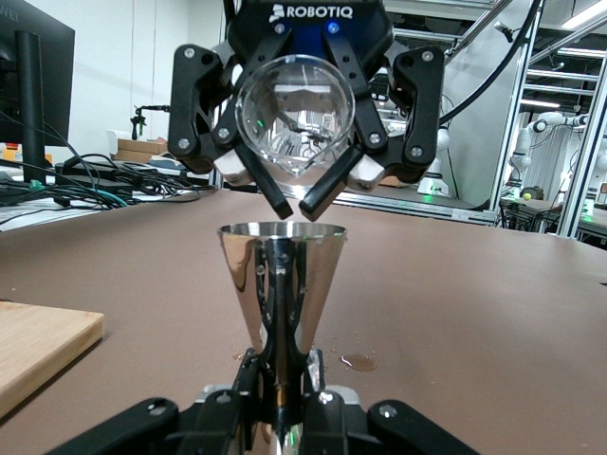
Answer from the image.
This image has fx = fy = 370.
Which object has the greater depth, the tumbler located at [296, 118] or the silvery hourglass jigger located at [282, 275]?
the tumbler

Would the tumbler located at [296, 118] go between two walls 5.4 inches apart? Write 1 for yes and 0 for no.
1

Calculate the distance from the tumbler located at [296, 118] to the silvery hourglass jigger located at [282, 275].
roughly 10.7 centimetres

